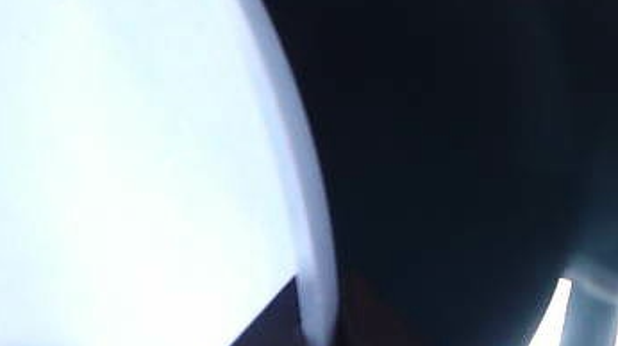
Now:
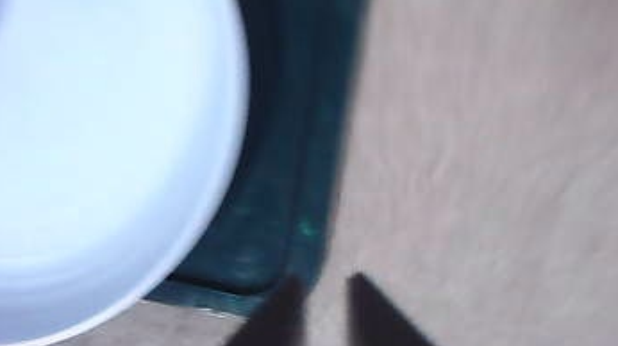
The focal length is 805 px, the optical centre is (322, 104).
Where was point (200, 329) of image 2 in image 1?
out of view
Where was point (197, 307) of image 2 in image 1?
out of view
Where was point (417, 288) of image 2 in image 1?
out of view
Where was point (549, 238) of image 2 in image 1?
out of view
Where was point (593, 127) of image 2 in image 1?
out of view
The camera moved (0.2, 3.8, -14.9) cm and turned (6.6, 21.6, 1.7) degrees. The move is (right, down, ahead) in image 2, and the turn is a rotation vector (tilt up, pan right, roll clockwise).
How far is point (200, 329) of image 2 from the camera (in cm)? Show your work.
In image 1: out of view, so can't triangulate
Estimated depth ≈ 31.0 cm
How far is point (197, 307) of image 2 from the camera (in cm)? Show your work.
In image 1: out of view, so can't triangulate
Estimated depth ≈ 31.0 cm
